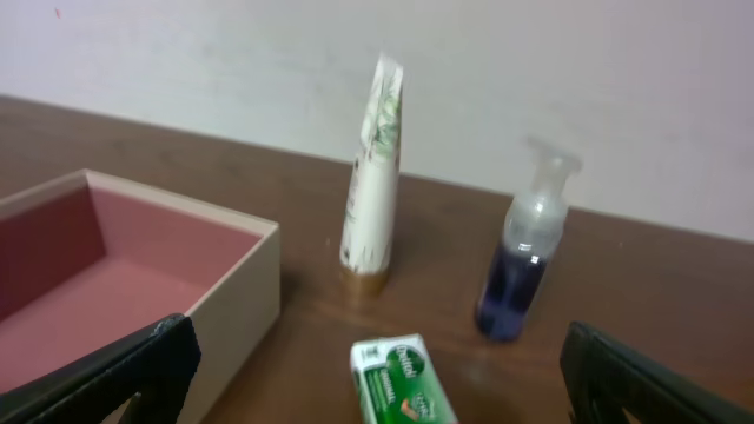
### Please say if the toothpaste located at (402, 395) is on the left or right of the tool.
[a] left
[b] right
b

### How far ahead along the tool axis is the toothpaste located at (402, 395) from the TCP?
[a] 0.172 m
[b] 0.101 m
b

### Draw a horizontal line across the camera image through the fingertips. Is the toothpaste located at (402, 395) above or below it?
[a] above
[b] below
b

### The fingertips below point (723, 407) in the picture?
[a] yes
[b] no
b

